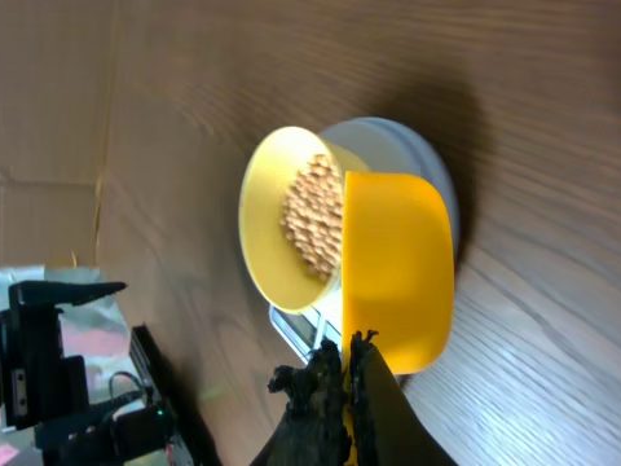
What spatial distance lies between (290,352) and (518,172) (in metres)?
0.274

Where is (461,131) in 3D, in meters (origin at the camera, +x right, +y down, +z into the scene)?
(0.096, -0.065, 0.262)

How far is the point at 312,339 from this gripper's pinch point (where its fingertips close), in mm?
271

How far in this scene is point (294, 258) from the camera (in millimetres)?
318

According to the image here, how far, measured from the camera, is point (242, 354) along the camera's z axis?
19.24 inches

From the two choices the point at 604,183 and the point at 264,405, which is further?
the point at 264,405

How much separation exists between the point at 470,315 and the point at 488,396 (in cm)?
5.1

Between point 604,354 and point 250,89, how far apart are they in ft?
1.300

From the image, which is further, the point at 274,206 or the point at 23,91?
the point at 23,91

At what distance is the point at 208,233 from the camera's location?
544 mm

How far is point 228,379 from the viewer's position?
0.519m

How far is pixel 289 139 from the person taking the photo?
27.8 centimetres

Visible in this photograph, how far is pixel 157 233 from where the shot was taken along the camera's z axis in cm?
69.0

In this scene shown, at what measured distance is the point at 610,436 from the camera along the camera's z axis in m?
0.203

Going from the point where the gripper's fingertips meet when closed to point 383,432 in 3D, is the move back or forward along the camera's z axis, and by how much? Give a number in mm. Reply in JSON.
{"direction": "back", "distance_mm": 34}

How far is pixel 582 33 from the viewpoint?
0.677 feet

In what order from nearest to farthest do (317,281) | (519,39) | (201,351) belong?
(519,39) < (317,281) < (201,351)

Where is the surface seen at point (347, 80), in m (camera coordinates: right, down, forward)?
(0.030, -0.124, 0.341)

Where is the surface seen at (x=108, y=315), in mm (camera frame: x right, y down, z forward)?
(-525, 214, 1121)

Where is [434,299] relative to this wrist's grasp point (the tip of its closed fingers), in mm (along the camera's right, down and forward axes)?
(29, -16, 20)

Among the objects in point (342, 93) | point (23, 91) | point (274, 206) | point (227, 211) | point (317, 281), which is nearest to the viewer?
point (317, 281)

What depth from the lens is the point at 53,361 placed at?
0.383 m

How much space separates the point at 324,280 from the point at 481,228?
0.110 m

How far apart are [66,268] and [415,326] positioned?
1084 mm

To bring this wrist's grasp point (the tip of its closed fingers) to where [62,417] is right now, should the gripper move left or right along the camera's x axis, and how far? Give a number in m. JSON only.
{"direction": "left", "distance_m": 0.207}

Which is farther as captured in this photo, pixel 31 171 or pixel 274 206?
pixel 31 171

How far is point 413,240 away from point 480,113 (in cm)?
17.2
